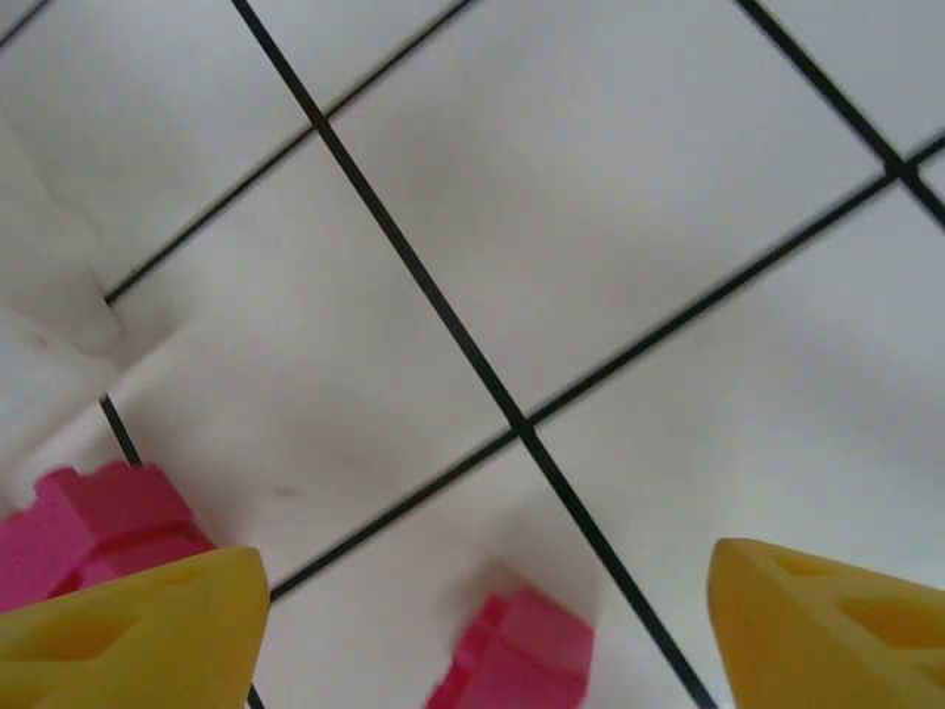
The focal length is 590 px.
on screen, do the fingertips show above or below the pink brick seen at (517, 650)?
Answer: The fingertips appear above the pink brick seen at (517, 650) in the image.
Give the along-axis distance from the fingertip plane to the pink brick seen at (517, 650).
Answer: About 0.3 inches.
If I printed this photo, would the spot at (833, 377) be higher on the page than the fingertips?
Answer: Yes.
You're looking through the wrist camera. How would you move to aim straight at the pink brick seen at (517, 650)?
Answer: Shift 0.3 inches right and 1.1 inches down.
